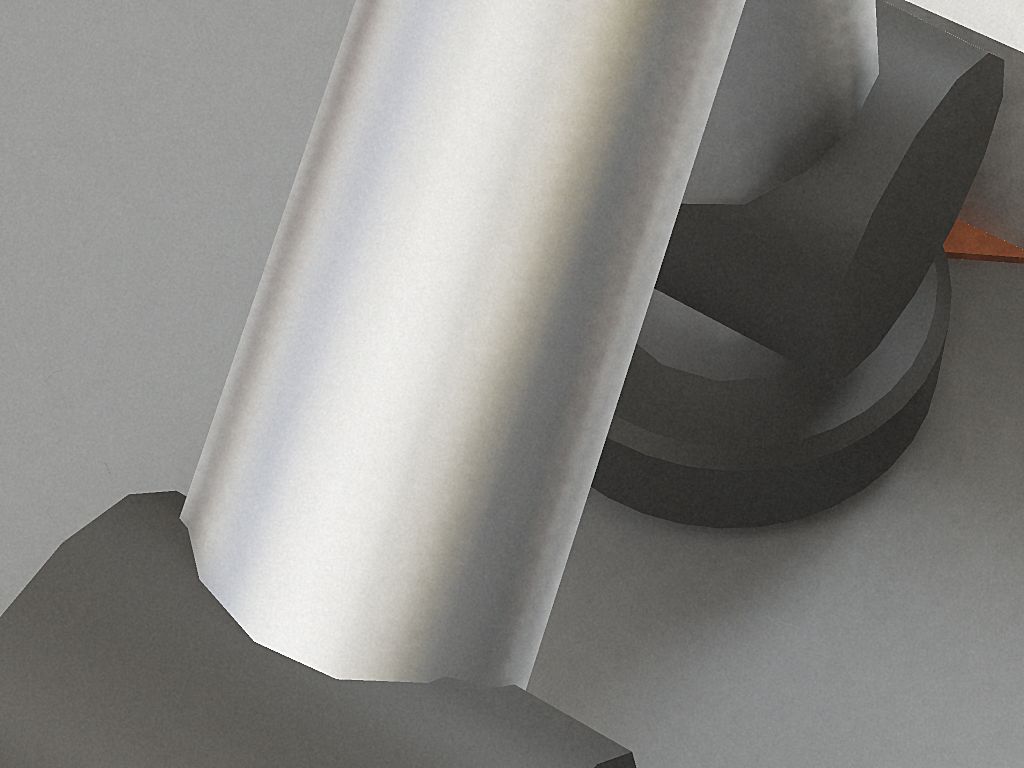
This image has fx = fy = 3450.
I need to know: is the spot at [504, 175] over 270 millimeters from the camera?
Yes.
I need to know: is the spot at [849, 235] over 550 millimeters from the camera?
Yes.
I need to know: is the spot at [896, 441] over 480 millimeters from the camera?
Yes.
I need to know: is the spot at [506, 230] over 300 millimeters from the camera?
Yes.
I need to know: is the spot at [237, 310] over 500 millimeters from the camera?
Yes.
I need to know: is the spot at [731, 254] over 1200 millimeters from the camera?
No.
Let me check the distance from the spot at [849, 235] to the spot at [237, 310]. A rough figure will do.
198 millimeters.
